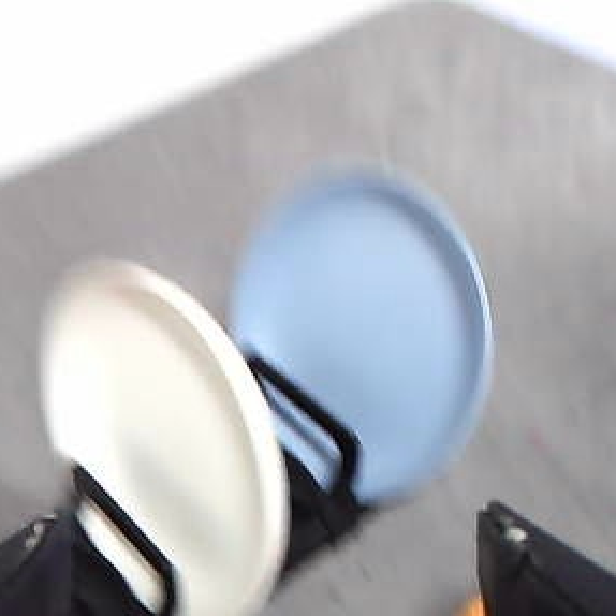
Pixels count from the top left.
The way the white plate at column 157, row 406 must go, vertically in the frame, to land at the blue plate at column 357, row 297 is up.
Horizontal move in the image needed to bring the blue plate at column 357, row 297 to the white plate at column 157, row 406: left.
